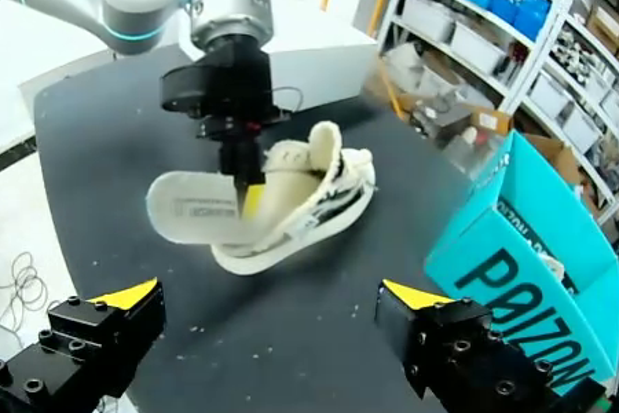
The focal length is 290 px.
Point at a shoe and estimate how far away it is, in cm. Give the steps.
Position in the image: (325, 208)
Edges: (267, 156), (312, 244)
Size in pixels = sqrt((312 - 267)**2 + (244 - 156)**2) = 99 px
Physical size ~ 12.0 cm
Distance from the camera = focal length * physical size / size in pixels = 290 * 12.0 / 99 = 35.2 cm
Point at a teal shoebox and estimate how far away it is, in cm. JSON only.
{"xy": [522, 212], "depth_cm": 42.3}
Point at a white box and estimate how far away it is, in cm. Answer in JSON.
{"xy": [482, 54], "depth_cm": 148.3}
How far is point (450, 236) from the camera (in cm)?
34.4
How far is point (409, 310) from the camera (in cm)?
8.4
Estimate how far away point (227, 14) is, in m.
0.257
